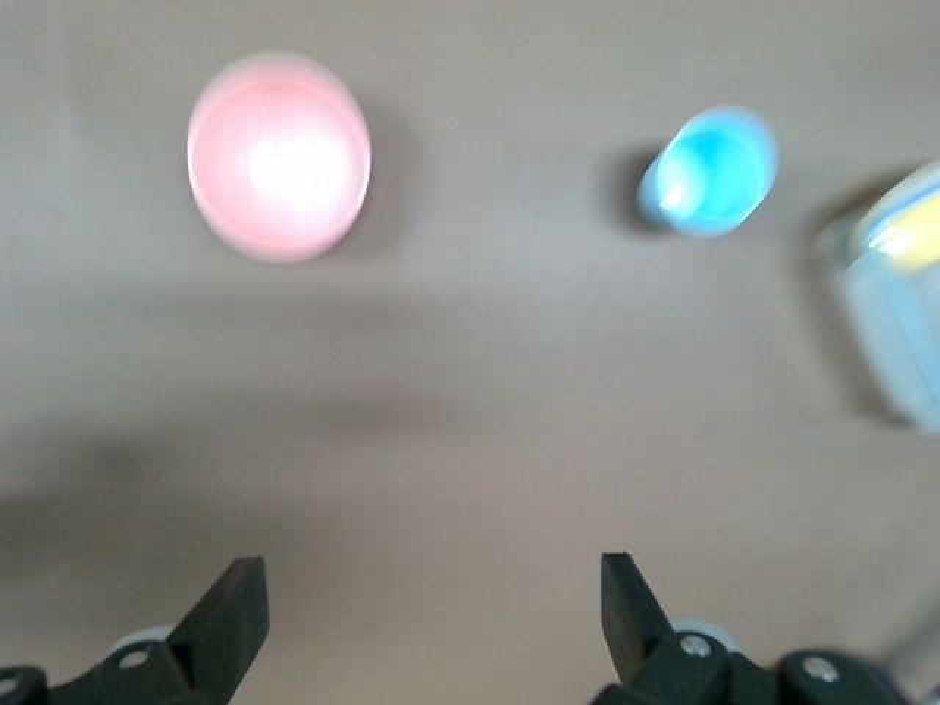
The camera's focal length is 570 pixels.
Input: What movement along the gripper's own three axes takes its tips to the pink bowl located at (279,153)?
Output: 14.4 cm to the left, 18.8 cm up and 32.3 cm forward in the hand's frame.
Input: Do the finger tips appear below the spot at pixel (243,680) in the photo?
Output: Nope.
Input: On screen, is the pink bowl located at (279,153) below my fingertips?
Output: Nope.
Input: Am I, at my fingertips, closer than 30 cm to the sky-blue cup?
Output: Nope.
